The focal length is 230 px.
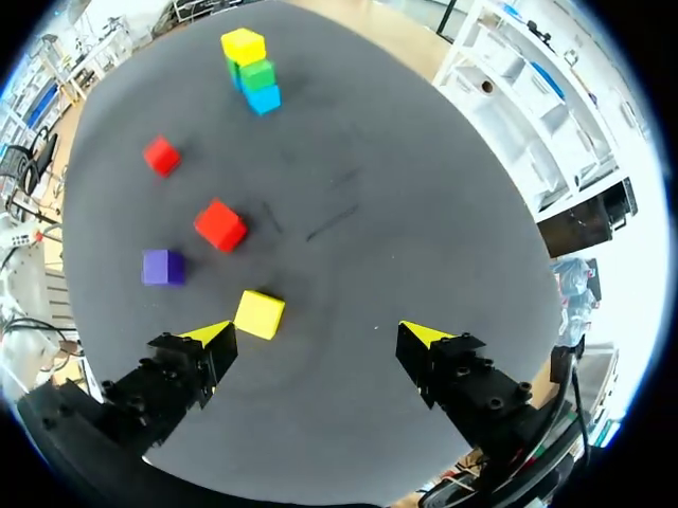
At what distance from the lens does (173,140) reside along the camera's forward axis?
0.703ft

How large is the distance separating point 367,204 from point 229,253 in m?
0.14

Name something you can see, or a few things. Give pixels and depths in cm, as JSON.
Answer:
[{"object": "purple cube", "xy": [162, 268], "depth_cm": 15.2}, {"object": "loose yellow cube", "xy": [260, 313], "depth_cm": 15.1}, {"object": "red cube", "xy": [220, 224], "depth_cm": 16.5}]

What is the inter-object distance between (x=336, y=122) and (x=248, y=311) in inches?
8.64

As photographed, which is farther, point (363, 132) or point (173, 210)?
point (363, 132)

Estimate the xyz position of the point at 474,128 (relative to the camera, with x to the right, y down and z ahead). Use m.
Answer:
(0.231, -0.184, 0.255)

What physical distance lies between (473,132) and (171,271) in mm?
416

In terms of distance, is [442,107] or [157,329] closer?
[157,329]

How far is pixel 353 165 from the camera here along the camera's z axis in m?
0.22

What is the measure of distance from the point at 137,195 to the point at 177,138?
0.290 feet

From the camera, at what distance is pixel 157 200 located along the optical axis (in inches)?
7.71

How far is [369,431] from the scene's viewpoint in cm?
16.1

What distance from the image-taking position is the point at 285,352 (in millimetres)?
176

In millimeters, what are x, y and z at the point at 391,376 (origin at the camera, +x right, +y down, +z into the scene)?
(61, 120, 176)

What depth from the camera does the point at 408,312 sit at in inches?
7.50

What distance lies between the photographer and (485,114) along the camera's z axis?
3.308ft

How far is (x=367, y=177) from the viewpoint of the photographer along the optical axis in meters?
0.22

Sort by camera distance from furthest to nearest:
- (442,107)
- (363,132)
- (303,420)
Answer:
(442,107), (363,132), (303,420)
